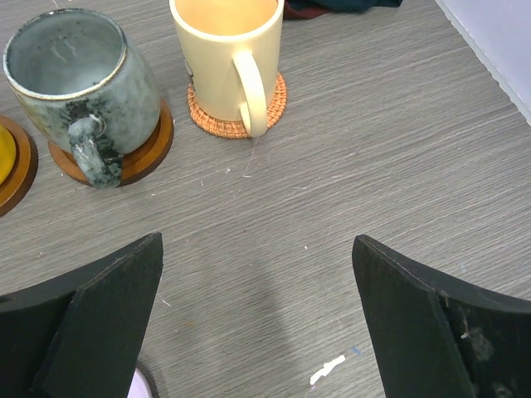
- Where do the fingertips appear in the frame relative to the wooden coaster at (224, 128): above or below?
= below
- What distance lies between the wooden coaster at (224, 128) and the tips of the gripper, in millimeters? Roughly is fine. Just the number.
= 175
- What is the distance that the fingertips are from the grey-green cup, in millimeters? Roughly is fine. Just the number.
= 228
